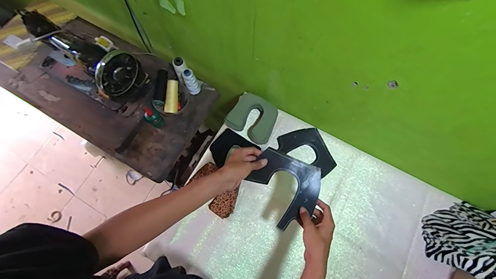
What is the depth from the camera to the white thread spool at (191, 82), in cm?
82.6
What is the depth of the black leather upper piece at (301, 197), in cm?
58.7
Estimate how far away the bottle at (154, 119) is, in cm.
79.7
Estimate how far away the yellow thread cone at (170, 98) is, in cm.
80.1
